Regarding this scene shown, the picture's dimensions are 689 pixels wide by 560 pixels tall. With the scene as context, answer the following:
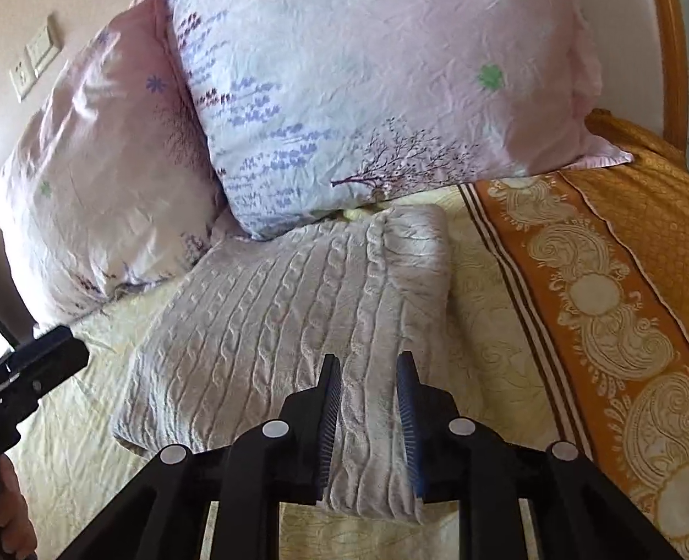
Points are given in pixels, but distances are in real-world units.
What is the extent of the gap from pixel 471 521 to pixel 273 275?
20.6 centimetres

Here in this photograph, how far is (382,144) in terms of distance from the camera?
0.284m

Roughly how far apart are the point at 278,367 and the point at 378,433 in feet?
0.219

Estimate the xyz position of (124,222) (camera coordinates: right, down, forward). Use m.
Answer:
(-0.278, -0.071, 0.357)

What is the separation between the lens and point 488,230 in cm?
26.5

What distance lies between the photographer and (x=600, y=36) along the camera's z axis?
250 mm

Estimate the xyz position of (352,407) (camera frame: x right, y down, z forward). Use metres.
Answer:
(0.003, 0.057, 0.144)

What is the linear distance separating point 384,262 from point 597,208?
0.204 meters

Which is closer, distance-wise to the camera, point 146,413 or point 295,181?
point 146,413

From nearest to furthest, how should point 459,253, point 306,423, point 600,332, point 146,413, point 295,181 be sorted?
1. point 306,423
2. point 600,332
3. point 146,413
4. point 459,253
5. point 295,181

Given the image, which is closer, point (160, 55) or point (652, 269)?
point (652, 269)

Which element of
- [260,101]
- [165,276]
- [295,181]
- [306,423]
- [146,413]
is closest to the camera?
[306,423]

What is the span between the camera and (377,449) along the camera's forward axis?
126 millimetres

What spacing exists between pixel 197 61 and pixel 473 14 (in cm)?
27.0

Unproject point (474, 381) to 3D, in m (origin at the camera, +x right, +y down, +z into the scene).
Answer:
(0.073, 0.058, 0.177)

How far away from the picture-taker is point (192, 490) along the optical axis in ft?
0.203

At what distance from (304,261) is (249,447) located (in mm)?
173

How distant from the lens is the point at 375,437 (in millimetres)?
131

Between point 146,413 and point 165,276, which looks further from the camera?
point 165,276

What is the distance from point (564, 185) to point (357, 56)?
0.725 ft

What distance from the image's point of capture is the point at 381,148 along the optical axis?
0.945 ft

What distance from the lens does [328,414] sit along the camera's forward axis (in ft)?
0.291

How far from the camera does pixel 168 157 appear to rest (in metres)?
0.342
